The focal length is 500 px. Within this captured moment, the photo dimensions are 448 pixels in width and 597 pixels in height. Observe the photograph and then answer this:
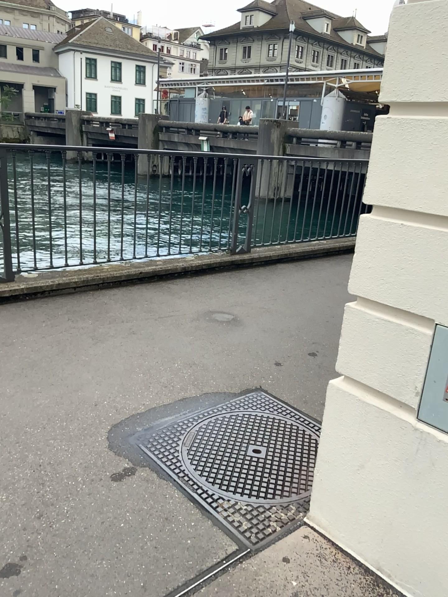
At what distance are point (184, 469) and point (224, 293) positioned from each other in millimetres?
2352

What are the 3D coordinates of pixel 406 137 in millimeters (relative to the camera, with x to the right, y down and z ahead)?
(485, -410, 1321)

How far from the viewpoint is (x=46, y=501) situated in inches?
71.0

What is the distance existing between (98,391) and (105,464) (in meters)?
0.59

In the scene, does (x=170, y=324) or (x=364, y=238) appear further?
(x=170, y=324)

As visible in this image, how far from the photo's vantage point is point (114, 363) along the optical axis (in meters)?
2.89

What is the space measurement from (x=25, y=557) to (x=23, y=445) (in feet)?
2.00

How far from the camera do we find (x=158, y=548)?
1.63m

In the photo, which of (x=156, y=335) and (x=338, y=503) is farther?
(x=156, y=335)

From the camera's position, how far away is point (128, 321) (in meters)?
3.51

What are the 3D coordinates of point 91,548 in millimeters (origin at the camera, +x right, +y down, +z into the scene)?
(-428, 831, 1614)

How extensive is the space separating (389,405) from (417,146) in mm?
737

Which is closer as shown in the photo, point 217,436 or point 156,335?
point 217,436

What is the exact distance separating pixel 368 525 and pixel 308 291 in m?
3.05

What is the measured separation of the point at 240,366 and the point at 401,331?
167cm

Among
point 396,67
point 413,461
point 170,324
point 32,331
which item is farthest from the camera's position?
point 170,324

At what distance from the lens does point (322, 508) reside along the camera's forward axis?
1.73 metres

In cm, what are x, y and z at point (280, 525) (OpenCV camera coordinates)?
(20, 82, 176)

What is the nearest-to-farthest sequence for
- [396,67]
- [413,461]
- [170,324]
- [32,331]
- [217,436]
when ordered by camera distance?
[396,67], [413,461], [217,436], [32,331], [170,324]

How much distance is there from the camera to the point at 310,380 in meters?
2.89

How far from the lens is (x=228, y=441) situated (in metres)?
2.25

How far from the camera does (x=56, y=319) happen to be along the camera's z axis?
345 centimetres

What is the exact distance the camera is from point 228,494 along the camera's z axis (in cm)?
190
